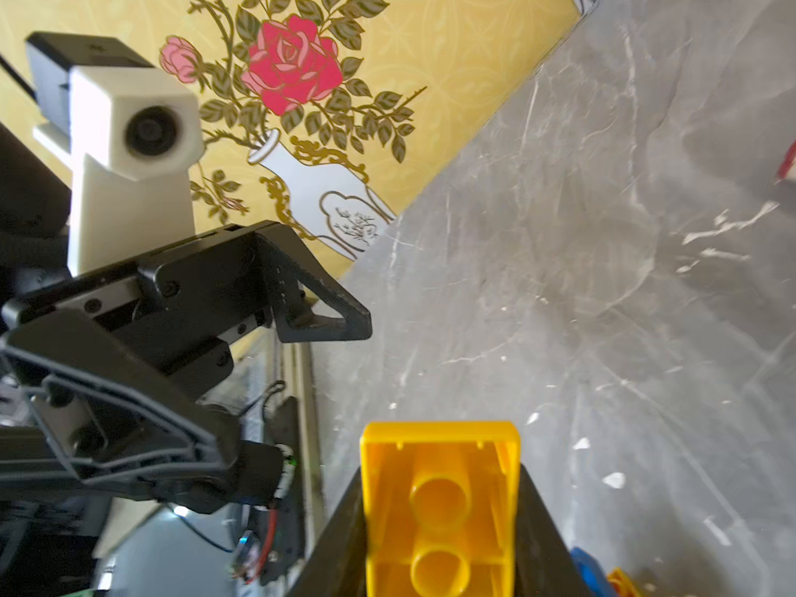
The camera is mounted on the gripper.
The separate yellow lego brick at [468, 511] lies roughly 0.9 inches from the fingertips.
